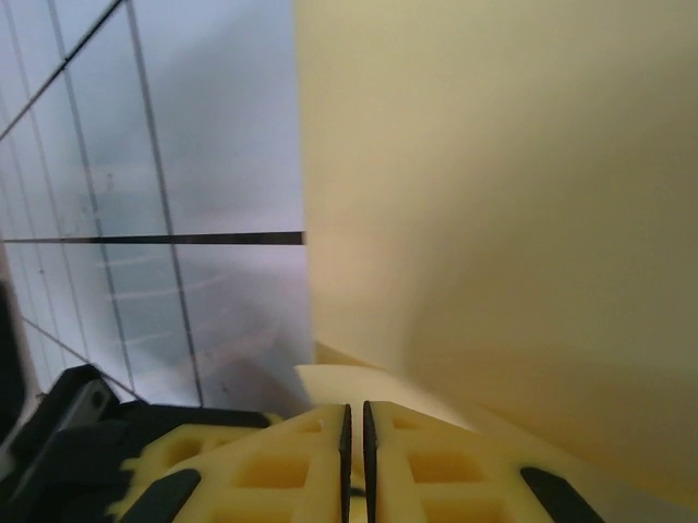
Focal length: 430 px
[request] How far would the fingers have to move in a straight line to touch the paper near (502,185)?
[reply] 5.8 centimeters
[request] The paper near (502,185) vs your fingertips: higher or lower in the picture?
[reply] higher
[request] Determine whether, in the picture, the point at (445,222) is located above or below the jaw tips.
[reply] above
